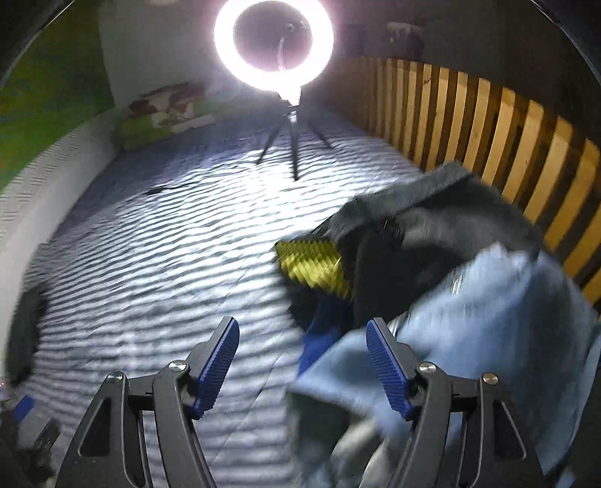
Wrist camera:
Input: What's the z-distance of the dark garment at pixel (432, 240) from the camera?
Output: Maybe 202mm.
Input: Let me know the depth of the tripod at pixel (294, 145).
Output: It's 468mm away.
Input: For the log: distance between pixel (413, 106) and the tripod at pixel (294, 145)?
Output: approx 304mm
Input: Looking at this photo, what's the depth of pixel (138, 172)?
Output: It's 707mm away.
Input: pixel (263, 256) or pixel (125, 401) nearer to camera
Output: The nearer one is pixel (125, 401).
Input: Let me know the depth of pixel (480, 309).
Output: 115mm.
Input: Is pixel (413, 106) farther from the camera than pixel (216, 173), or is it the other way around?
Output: Pixel (216, 173).
